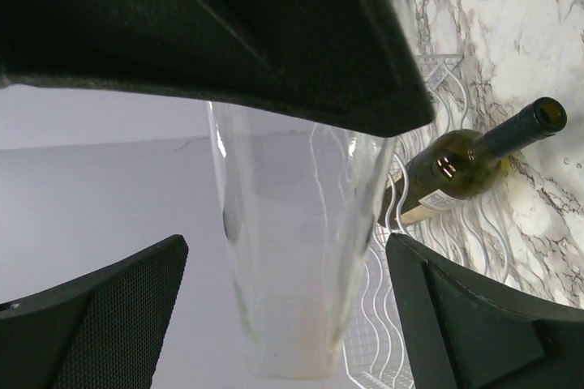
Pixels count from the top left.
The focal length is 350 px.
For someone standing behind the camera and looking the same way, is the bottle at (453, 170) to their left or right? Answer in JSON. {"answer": "right"}
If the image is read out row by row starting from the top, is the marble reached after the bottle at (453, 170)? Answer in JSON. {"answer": "no"}
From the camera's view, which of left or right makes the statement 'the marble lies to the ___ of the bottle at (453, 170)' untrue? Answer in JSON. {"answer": "left"}
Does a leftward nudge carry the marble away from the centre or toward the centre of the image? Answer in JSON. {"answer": "toward the centre"}
